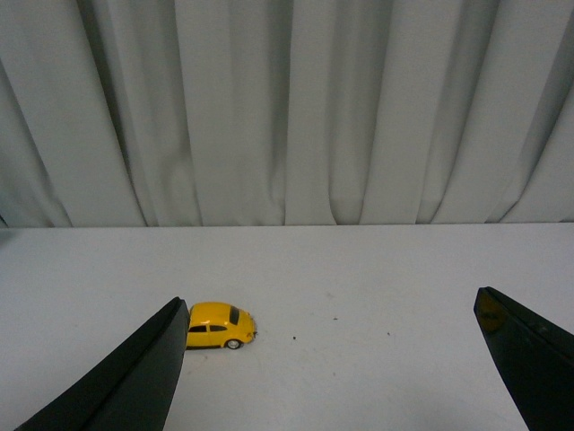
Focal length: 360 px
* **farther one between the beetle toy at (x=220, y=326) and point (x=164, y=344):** the beetle toy at (x=220, y=326)
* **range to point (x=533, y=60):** 414 mm
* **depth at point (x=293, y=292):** 482 mm
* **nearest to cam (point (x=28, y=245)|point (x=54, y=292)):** point (x=54, y=292)
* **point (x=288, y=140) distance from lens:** 471 mm
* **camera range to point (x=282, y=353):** 391 mm
